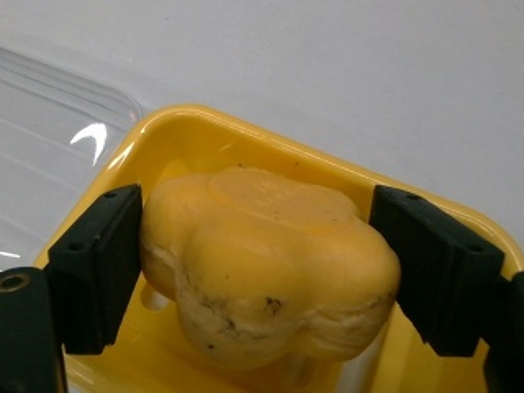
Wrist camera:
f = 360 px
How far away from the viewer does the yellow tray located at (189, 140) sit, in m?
0.130
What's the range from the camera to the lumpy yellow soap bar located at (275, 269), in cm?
6.7
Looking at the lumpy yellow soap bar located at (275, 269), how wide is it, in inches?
2.3
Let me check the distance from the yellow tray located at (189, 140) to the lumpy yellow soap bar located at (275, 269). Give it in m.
0.075
